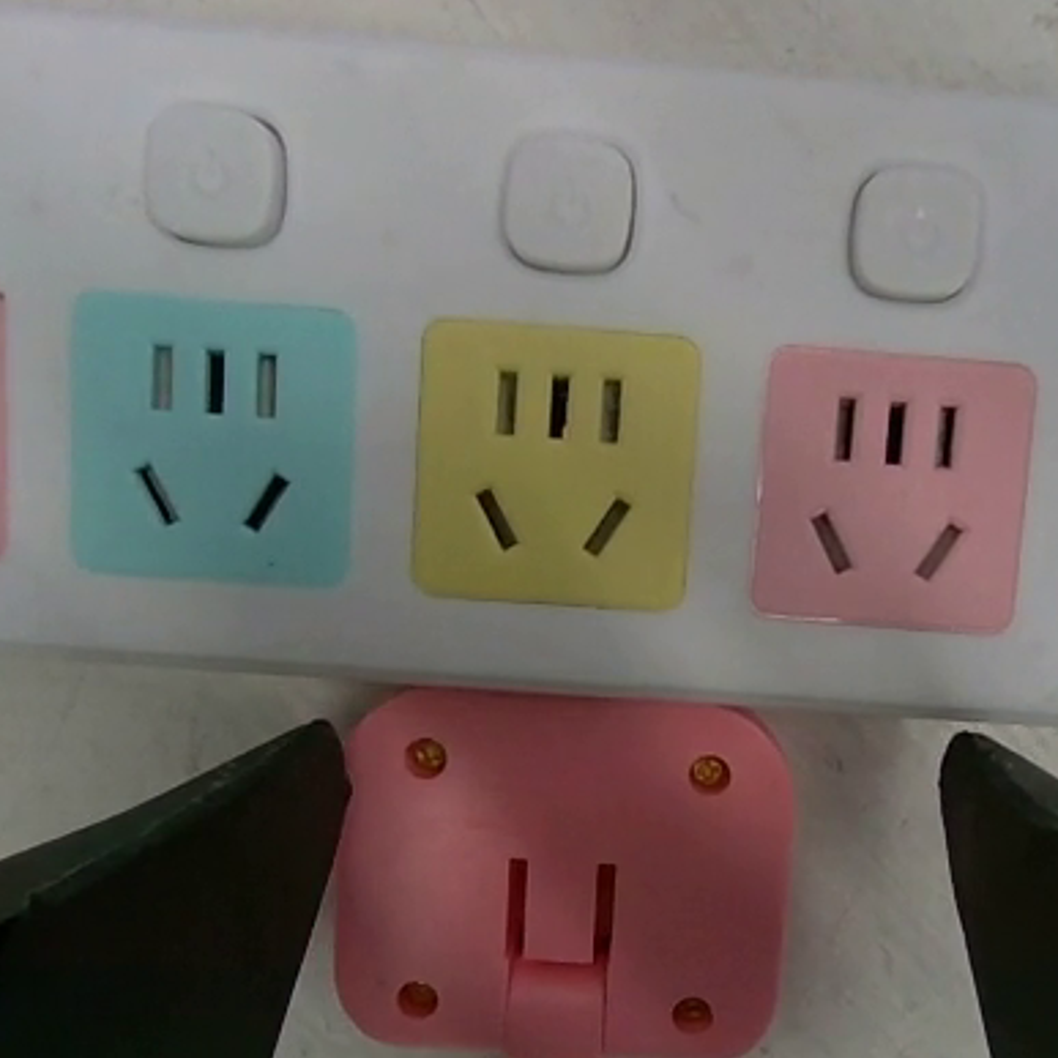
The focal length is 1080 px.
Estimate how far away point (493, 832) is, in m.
0.150
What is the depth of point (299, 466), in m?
0.130
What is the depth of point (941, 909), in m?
0.173
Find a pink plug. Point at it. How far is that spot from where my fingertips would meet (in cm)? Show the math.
Where the fingertips would meet: at (638, 756), depth ~ 14.9 cm
Pink plug: at (564, 867), depth ~ 15.1 cm
Ahead = object depth - fingertip depth = 15.1 - 14.9 = 0.2 cm
Right of the fingertips ~ -1.1 cm
Down from the fingertips ~ 1.6 cm
Distance = sqrt(ahead**2 + right**2 + down**2) = sqrt(0.2**2 + (-1.1)**2 + 1.6**2) = 2.0 cm
